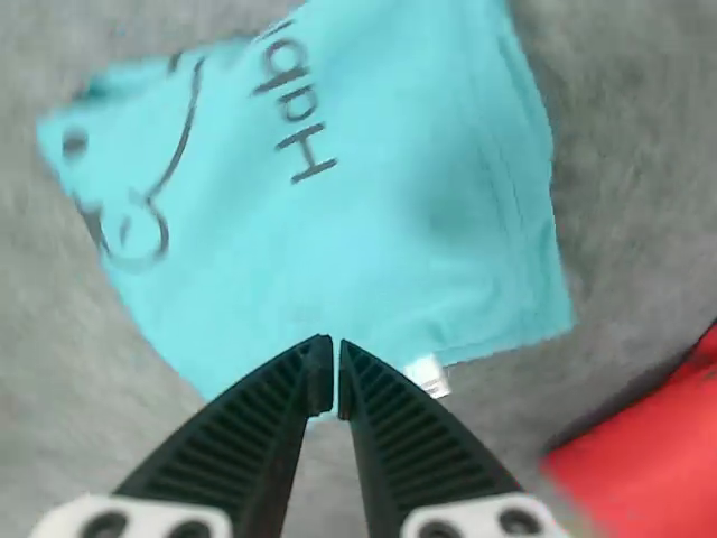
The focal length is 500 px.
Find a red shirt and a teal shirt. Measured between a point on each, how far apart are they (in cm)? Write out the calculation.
Red shirt: at (649, 458), depth ≈ 22.3 cm
Teal shirt: at (336, 191), depth ≈ 19.4 cm
Difference in the image plane ≈ 17.7 cm
Depth difference = 22.3 - 19.4 = 2.9 cm
Straight-line distance = sqrt(difference in the image plane^2 + depth difference^2) = sqrt(17.7^2 + 2.9^2) = 17.9 cm
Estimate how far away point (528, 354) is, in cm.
23.0
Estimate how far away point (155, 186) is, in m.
0.19
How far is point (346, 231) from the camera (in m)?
0.20
